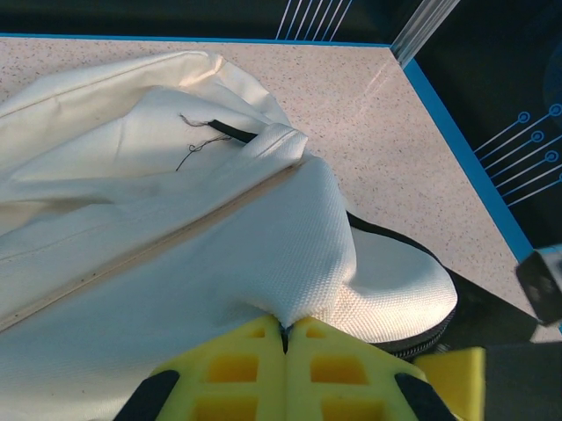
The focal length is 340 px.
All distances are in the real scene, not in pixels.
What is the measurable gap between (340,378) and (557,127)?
0.596m

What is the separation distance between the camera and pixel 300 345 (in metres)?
0.073

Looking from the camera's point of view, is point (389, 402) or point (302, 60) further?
point (302, 60)

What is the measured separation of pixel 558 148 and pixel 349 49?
36.4cm

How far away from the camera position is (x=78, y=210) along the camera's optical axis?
275 millimetres

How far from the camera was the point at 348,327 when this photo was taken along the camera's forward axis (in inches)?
3.73

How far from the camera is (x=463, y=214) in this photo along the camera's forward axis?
0.519 meters

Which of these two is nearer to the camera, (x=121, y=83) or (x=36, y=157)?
(x=36, y=157)

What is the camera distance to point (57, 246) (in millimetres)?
245

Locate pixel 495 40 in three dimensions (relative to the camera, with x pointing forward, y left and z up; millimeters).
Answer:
(544, -346, 273)

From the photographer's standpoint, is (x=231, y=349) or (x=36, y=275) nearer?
(x=231, y=349)

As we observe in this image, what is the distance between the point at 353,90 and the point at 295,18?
14.8cm

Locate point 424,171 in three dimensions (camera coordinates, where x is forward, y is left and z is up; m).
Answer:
(0.532, -0.223, 0.060)

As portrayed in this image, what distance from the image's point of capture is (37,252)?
0.241 meters

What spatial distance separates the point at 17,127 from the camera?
29.8cm

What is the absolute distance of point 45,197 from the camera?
10.88 inches

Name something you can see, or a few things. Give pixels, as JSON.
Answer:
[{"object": "student bag", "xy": [176, 236]}]

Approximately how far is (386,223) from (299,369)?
1.378ft
